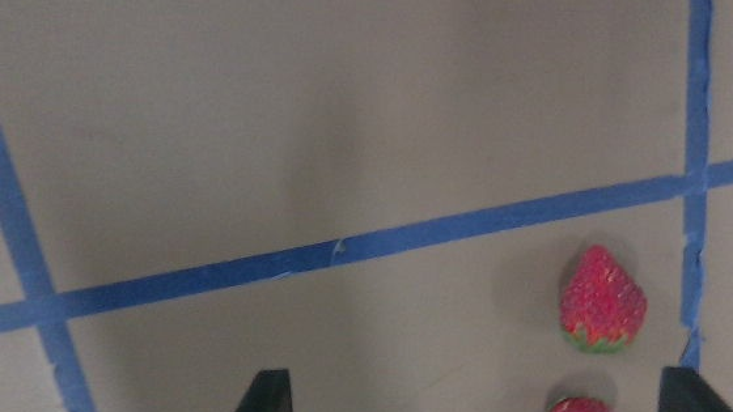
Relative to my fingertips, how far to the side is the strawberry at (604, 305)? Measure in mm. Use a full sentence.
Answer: To line the gripper up with the strawberry at (604, 305), it needs to move 50 millimeters right.
